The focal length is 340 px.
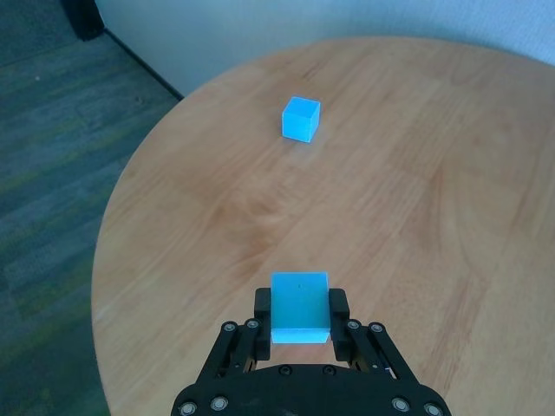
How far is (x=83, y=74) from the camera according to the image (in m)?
1.925

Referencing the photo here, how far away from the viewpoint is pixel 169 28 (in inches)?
51.84

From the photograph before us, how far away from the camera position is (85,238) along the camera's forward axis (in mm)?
1267

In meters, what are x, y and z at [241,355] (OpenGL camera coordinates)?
(-0.013, -0.052, -0.122)

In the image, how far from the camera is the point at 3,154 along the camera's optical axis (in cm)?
154.2

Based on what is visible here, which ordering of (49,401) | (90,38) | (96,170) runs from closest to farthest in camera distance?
1. (49,401)
2. (96,170)
3. (90,38)

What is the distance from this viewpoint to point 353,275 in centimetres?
26.5

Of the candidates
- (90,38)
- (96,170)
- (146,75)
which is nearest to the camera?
(96,170)

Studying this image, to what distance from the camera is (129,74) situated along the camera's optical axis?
1.914 meters

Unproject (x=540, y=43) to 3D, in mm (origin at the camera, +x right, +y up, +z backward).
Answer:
(335, 212, -432)

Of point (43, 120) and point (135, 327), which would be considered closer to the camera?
point (135, 327)

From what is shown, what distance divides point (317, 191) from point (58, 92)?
2.038 meters

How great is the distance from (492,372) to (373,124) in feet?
0.828

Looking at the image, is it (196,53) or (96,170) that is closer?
(196,53)

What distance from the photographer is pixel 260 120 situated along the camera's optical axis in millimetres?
379

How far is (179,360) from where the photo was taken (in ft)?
0.756

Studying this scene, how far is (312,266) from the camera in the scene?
0.271 m

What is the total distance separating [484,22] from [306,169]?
36.5 centimetres

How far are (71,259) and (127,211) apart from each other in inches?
43.35

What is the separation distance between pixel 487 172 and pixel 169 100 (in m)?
1.708

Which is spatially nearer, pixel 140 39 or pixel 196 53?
pixel 196 53

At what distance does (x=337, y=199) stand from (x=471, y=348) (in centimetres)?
15.2

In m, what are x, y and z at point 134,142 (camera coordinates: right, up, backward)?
(-0.664, 0.314, -1.586)
